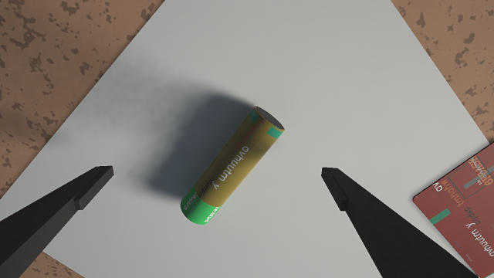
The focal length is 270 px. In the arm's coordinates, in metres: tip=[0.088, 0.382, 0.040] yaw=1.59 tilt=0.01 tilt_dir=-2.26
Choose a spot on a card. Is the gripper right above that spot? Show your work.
Card: pixel (465, 209)
Where the gripper would land: (218, 169)
Gap right in the picture ≈ 0.140 m
Gap up in the picture ≈ -0.033 m
Picture right, in the arm's axes = (cos(yaw), sin(yaw)) = (cos(1.59), sin(1.59)) = (-0.019, 1.000)
Picture up, in the arm's axes = (-sin(yaw), cos(yaw)) = (-1.000, -0.019)
Move = gap right × picture right + gap up × picture up = 0.140 × (-0.019, 1.000) + (-0.033) × (-1.000, -0.019) = (0.030, 0.141) m
New position = tip + move = (0.088, 0.382) + (0.030, 0.141) = (0.118, 0.523) m
Length of the move = √(0.030² + 0.141²) = 0.144 m
Lined up (within 0.02 m)? 0.144 ≥ 0.02, so no
